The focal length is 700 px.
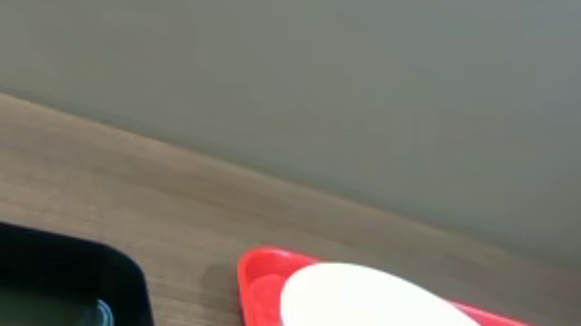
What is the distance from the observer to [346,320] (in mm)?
472

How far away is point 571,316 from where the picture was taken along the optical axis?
0.67 meters

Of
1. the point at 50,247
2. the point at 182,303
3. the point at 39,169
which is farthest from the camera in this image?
the point at 39,169

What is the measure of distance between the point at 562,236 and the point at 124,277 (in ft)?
1.87

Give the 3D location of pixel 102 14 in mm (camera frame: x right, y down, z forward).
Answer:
(-154, -122, 565)

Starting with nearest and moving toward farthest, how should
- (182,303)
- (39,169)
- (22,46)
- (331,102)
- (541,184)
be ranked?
(182,303), (39,169), (22,46), (331,102), (541,184)

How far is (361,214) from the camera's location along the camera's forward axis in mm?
673

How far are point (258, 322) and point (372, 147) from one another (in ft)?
0.96

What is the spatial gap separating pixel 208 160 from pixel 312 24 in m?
0.15

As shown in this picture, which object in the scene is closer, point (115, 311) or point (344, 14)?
point (115, 311)

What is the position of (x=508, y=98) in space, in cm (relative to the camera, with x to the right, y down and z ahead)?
(19.6, -5.8, 69.4)

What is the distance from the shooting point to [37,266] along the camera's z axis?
34.9cm

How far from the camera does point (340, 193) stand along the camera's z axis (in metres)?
0.70

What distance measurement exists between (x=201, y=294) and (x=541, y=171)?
43.3 cm

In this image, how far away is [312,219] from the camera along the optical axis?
614 mm

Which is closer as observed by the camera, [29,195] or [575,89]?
[29,195]

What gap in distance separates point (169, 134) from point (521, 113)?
331mm

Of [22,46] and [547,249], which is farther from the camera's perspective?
[547,249]

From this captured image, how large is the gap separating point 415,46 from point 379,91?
4.9 cm

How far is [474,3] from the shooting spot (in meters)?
0.64

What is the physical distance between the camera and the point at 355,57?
0.64 meters

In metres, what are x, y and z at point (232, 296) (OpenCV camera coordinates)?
(-0.039, 0.087, 0.452)

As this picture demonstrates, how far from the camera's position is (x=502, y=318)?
0.56 metres
